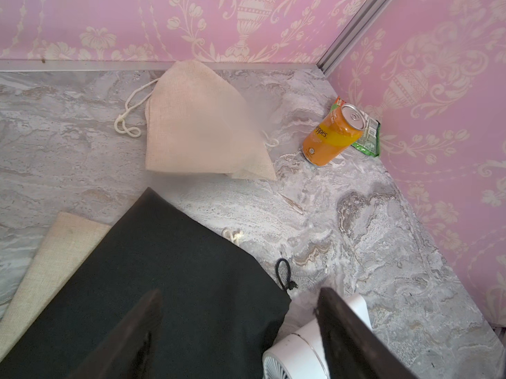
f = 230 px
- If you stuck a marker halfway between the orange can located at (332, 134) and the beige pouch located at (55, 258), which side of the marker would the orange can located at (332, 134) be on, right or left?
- Right
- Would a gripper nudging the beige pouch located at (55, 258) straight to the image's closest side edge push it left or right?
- Left
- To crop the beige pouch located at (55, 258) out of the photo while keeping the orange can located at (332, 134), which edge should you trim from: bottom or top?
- Bottom
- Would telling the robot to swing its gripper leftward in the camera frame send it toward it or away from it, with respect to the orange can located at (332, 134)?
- Away from it
